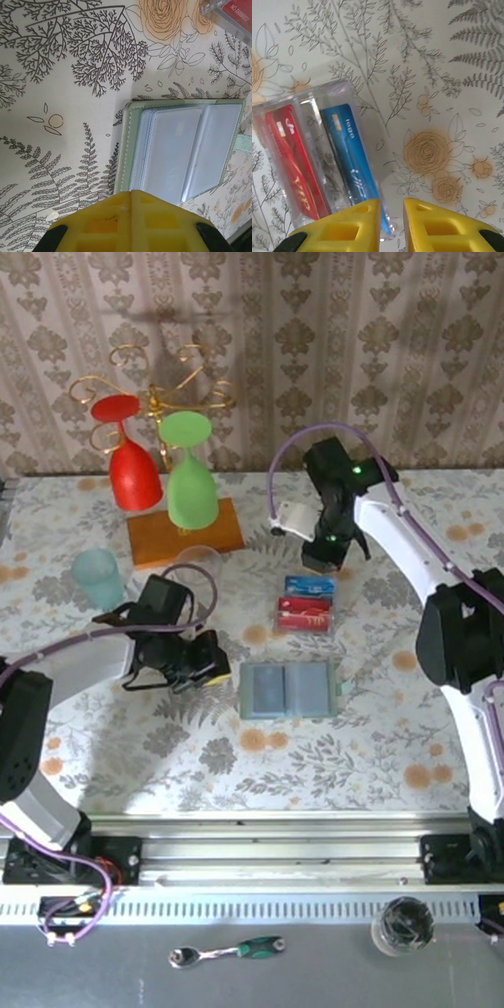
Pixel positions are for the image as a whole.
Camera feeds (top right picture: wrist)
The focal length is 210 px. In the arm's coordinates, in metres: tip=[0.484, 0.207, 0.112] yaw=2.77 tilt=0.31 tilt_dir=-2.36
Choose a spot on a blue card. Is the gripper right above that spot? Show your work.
Blue card: at (351, 155)
Going straight down, the gripper lands at: (377, 152)
Offset right in the picture ≈ -0.019 m
Offset up in the picture ≈ 0.013 m
Picture right, in the arm's axes = (cos(yaw), sin(yaw)) = (cos(2.77), sin(2.77)) = (-0.932, 0.363)
Picture up, in the arm's axes = (-sin(yaw), cos(yaw)) = (-0.363, -0.932)
Move = offset right × picture right + offset up × picture up = -0.019 × (-0.932, 0.363) + 0.013 × (-0.363, -0.932) = (0.013, -0.019) m
New position = tip + move = (0.484, 0.207) + (0.013, -0.019) = (0.497, 0.188) m
Length of the move = √(0.013² + (-0.019)²) = 0.023 m
Lined up (within 0.02 m)? 0.023 ≥ 0.02, so no
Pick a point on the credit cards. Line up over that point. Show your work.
Credit cards: at (292, 161)
Going straight down, the gripper lands at: (377, 152)
Offset right in the picture ≈ -0.063 m
Offset up in the picture ≈ 0.004 m
Picture right, in the arm's axes = (cos(yaw), sin(yaw)) = (cos(2.77), sin(2.77)) = (-0.932, 0.363)
Picture up, in the arm's axes = (-sin(yaw), cos(yaw)) = (-0.363, -0.932)
Move = offset right × picture right + offset up × picture up = -0.063 × (-0.932, 0.363) + 0.004 × (-0.363, -0.932) = (0.057, -0.027) m
New position = tip + move = (0.484, 0.207) + (0.057, -0.027) = (0.541, 0.180) m
Length of the move = √(0.057² + (-0.027)²) = 0.063 m
Lined up before moving (within 0.02 m)? 0.063 ≥ 0.02, so no
